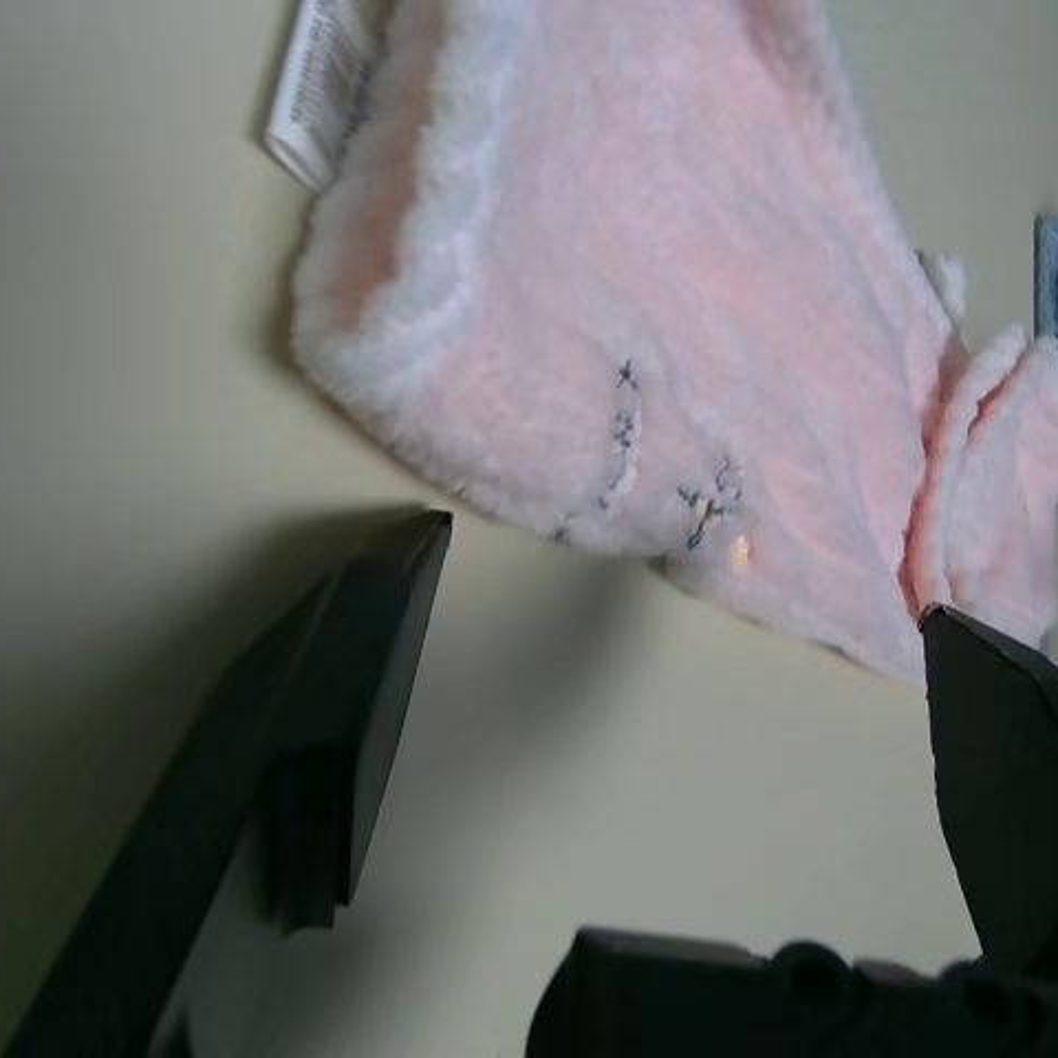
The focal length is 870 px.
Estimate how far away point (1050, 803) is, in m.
0.09
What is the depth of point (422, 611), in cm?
11.1
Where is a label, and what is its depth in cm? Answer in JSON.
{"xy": [316, 84], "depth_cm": 11.3}
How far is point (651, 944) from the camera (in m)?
0.07
